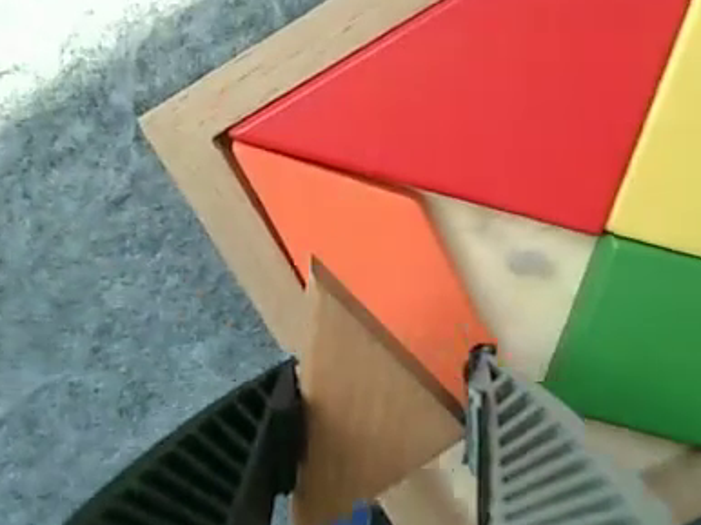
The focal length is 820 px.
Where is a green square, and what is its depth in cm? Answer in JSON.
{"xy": [669, 333], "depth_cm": 14.4}
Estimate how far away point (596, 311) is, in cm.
14.3
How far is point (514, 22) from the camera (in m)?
0.13
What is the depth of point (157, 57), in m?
0.14
